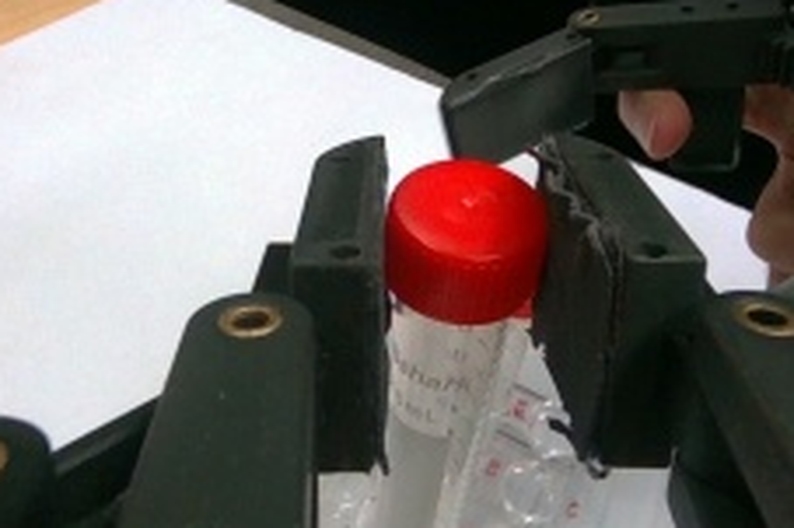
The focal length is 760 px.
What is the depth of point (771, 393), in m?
0.060
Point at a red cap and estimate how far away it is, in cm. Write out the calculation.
Location: (466, 215)
Opposite edges: (465, 162), (465, 323)
Span in pixels = 323 - 162 = 161 px
True span ≈ 2.0 cm
Depth = focal length × true span / span in pixels = 760 × 2.0 / 161 = 9.4 cm
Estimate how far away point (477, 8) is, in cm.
106.1
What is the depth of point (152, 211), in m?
0.377
